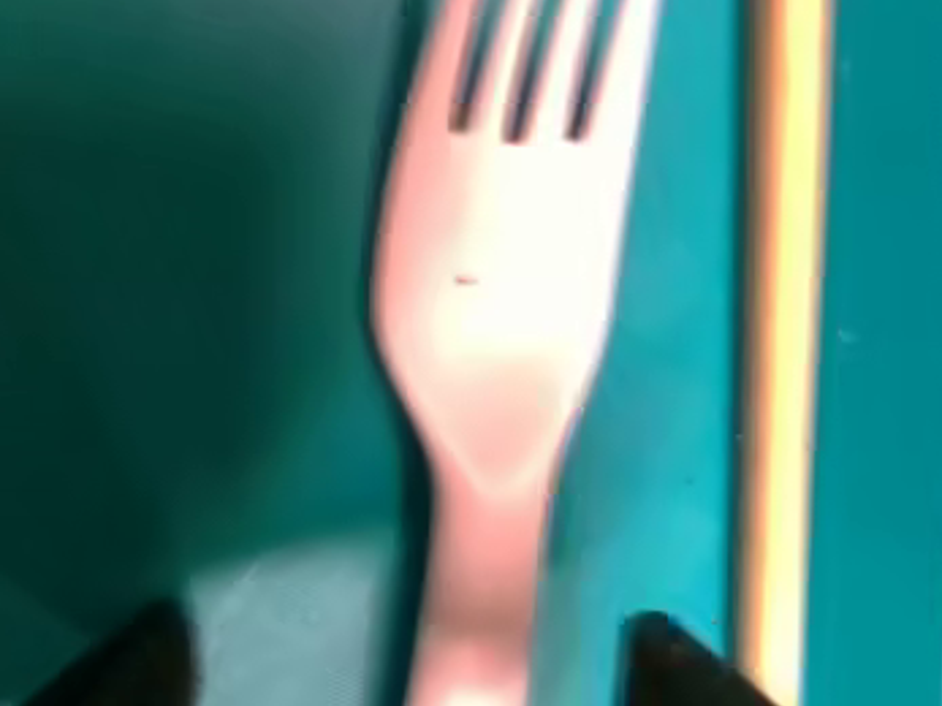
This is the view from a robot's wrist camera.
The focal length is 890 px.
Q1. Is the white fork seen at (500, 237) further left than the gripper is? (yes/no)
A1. No

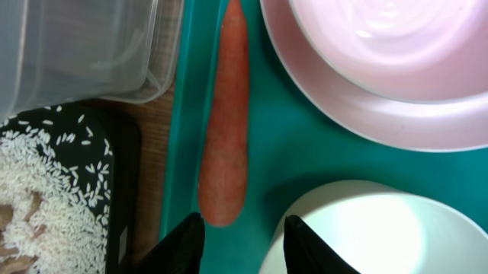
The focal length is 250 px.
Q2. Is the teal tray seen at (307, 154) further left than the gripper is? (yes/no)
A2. No

